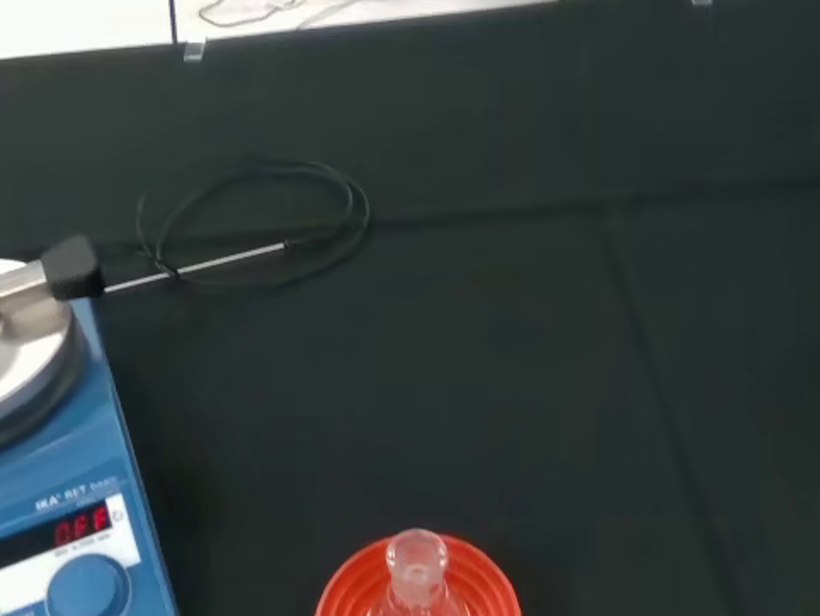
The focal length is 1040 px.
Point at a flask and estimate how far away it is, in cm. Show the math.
Pixel: (415, 611)
Opposite edges: (378, 604), (465, 604)
Size in pixels = 465 - 378 = 87 px
Actual size ≈ 4.0 cm
Distance = focal length × actual size / size in pixels = 1040 × 4.0 / 87 = 47.8 cm
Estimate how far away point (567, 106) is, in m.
0.886
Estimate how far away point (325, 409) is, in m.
0.646
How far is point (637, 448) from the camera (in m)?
0.601
